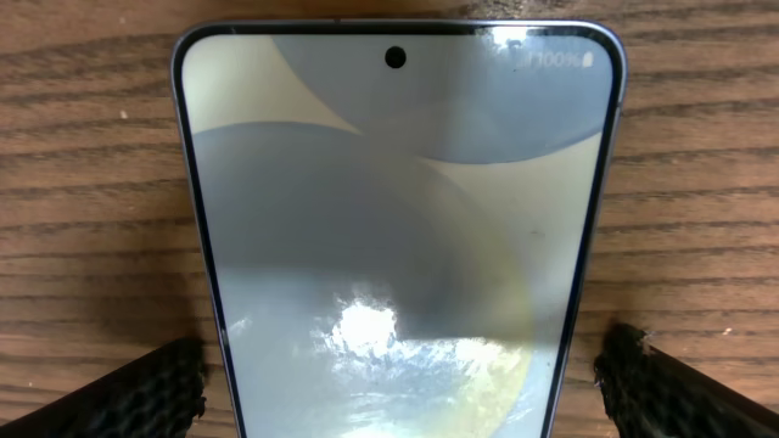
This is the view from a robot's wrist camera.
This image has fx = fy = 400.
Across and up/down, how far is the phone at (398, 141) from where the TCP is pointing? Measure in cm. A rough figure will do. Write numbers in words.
Right by zero centimetres, up by five centimetres.

